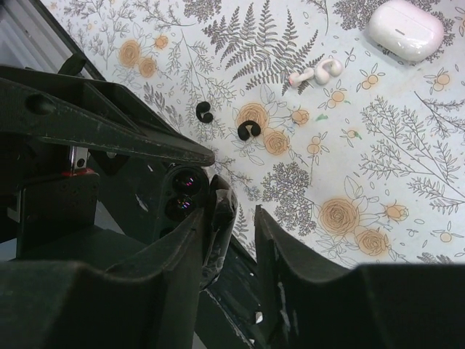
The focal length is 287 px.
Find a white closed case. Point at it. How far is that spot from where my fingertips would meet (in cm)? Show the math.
Where the fingertips would meet: at (230, 214), depth ≈ 14.9 cm
White closed case: at (405, 27), depth ≈ 25.9 cm
Forward = object depth − fingertip depth = 25.9 − 14.9 = 11.0 cm
Right of the fingertips ≈ 15.9 cm
Down from the fingertips ≈ -15.6 cm
Distance = √(forward² + right² + down²) = √(11.0² + 15.9² + (-15.6)²) = 24.8 cm
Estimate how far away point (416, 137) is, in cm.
27.7
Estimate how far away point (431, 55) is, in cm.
27.1
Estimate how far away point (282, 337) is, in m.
0.069
